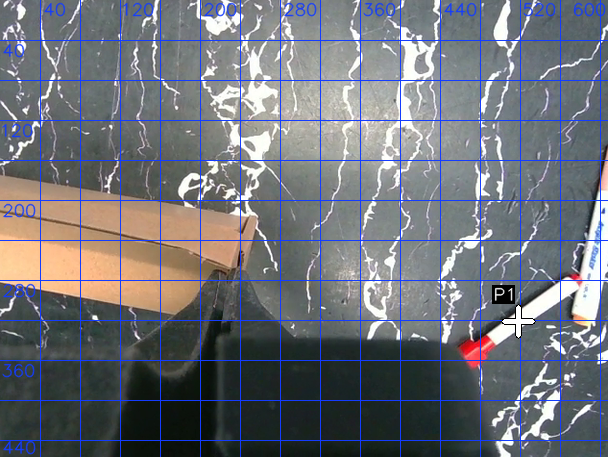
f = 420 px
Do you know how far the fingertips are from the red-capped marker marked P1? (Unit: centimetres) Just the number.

24.4

